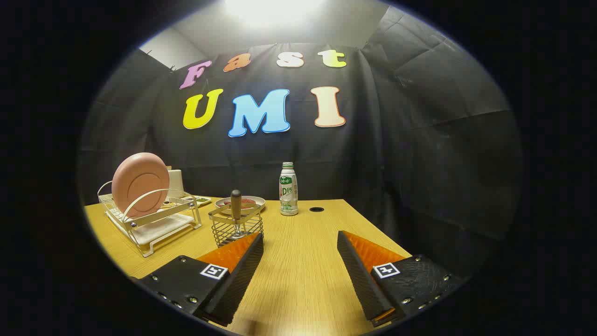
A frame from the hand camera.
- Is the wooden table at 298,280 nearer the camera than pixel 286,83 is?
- yes
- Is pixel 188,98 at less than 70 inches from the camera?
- yes
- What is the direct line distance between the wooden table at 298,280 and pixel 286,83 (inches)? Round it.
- 39 inches
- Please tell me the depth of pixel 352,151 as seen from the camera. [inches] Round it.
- 30 inches
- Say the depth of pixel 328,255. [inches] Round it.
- 9 inches
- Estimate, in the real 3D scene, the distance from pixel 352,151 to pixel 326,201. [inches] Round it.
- 13 inches
